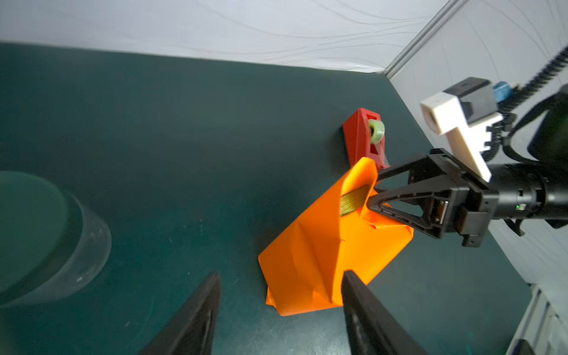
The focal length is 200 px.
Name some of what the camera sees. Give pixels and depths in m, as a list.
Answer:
- red tape dispenser (362,138): 0.420 m
- gift box (302,254): 0.185 m

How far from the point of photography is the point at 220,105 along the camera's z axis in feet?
1.205

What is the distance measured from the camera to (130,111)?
296 millimetres

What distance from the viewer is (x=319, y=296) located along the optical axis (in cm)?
17.0

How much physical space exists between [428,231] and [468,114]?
11.7cm

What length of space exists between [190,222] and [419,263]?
1.455 ft

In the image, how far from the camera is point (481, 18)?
1.731 feet

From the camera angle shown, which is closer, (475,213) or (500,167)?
(475,213)

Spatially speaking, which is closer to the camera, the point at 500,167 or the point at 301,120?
the point at 500,167

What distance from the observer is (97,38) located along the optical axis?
0.994 ft

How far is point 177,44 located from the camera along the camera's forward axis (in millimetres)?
358

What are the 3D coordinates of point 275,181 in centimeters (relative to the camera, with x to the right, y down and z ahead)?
(-1.0, 1.3, 35.0)

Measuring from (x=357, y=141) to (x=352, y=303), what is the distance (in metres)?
0.389

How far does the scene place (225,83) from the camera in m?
0.395

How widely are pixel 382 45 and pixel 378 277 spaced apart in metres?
0.619

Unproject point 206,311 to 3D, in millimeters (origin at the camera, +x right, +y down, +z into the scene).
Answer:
(-30, 52, 79)

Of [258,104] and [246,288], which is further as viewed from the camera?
[258,104]

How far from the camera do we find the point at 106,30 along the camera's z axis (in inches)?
11.77
